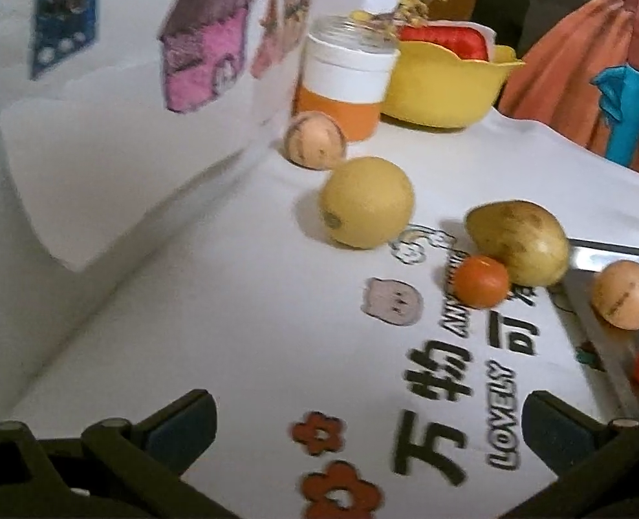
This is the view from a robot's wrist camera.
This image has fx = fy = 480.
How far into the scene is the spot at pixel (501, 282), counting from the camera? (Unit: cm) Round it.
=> The camera is separated from the spot at pixel (501, 282) by 25 cm.
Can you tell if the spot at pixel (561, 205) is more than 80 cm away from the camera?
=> nope
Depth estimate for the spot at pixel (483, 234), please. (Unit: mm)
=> The camera sees the spot at pixel (483, 234) at a depth of 283 mm.
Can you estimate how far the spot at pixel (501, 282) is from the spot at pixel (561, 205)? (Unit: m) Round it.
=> As the crow flies, the spot at pixel (561, 205) to the spot at pixel (501, 282) is 0.21 m.
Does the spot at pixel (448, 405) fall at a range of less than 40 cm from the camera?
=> yep
